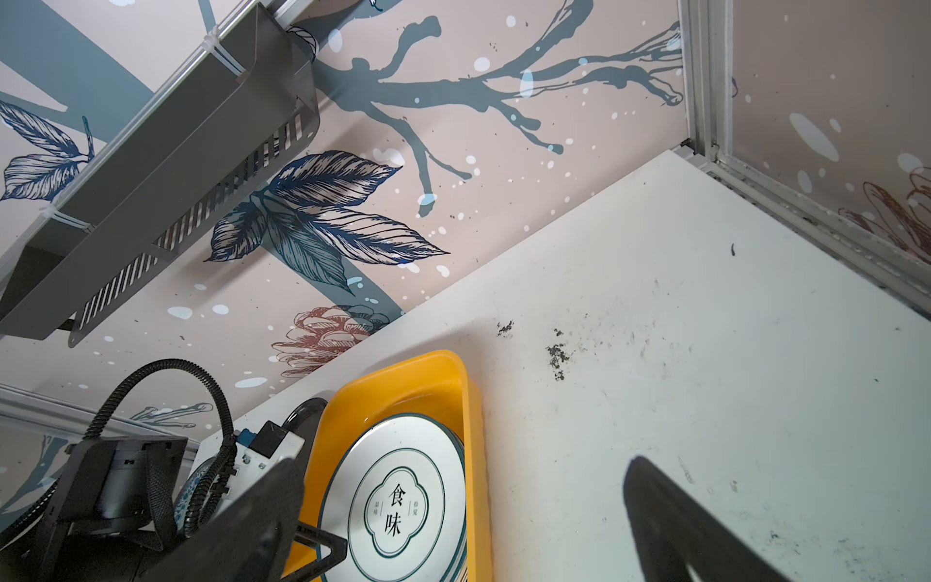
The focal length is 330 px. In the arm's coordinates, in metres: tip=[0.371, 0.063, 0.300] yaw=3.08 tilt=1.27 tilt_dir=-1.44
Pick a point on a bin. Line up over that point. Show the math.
Bin: pixel (469, 428)
Where the gripper would land: (644, 568)
Error right in the image ≈ -0.122 m
Error up in the image ≈ 0.106 m
Image right, in the arm's axes = (cos(yaw), sin(yaw)) = (cos(3.08), sin(3.08)) = (-0.998, 0.062)
Image up, in the arm's axes = (-sin(yaw), cos(yaw)) = (-0.062, -0.998)
Move = error right × image right + error up × image up = -0.122 × (-0.998, 0.062) + 0.106 × (-0.062, -0.998) = (0.115, -0.113) m
New position = tip + move = (0.371, 0.063) + (0.115, -0.113) = (0.486, -0.050) m
Length of the move = √(0.115² + (-0.113)²) = 0.161 m
Lined up already (within 0.02 m)? 0.161 ≥ 0.02, so no
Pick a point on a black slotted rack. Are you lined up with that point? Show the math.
Black slotted rack: pixel (176, 166)
Where the gripper would land: (644, 568)
Error right in the image ≈ -0.212 m
Error up in the image ≈ 0.216 m
Image right, in the arm's axes = (cos(yaw), sin(yaw)) = (cos(3.08), sin(3.08)) = (-0.998, 0.062)
Image up, in the arm's axes = (-sin(yaw), cos(yaw)) = (-0.062, -0.998)
Move = error right × image right + error up × image up = -0.212 × (-0.998, 0.062) + 0.216 × (-0.062, -0.998) = (0.198, -0.229) m
New position = tip + move = (0.371, 0.063) + (0.198, -0.229) = (0.569, -0.166) m
Length of the move = √(0.198² + (-0.229)²) = 0.303 m
Lined up (within 0.02 m)? 0.303 ≥ 0.02, so no
